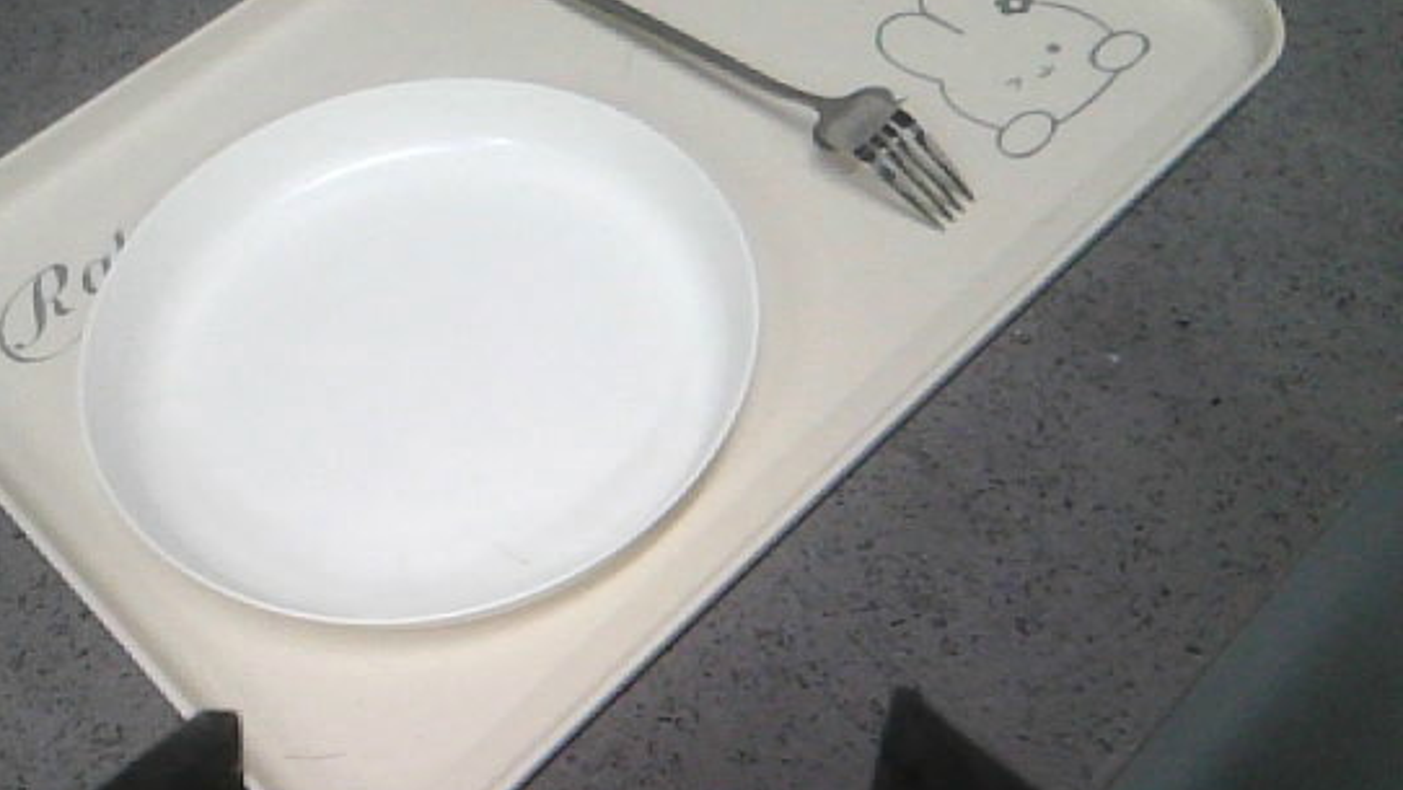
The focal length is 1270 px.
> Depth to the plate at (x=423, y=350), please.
36.3 cm.
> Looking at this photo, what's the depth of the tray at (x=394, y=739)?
30.4 cm.
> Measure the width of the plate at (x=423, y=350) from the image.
18.6 cm.
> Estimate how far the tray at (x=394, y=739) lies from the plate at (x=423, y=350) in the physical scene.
11.7 cm.
